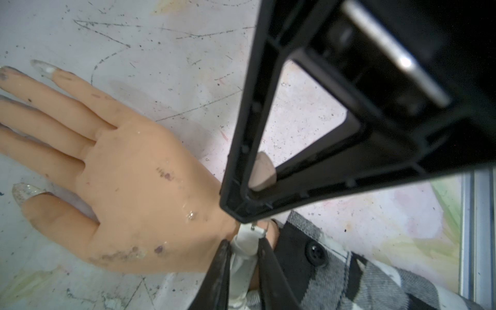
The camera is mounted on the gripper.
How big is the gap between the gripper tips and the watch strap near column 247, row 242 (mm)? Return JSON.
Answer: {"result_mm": 7}
